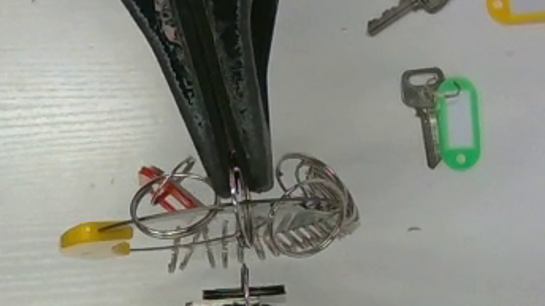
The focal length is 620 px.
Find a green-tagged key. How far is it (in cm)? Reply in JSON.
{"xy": [458, 97], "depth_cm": 32.3}
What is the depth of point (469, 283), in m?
0.320
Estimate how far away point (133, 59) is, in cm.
31.3
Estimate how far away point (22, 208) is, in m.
0.306
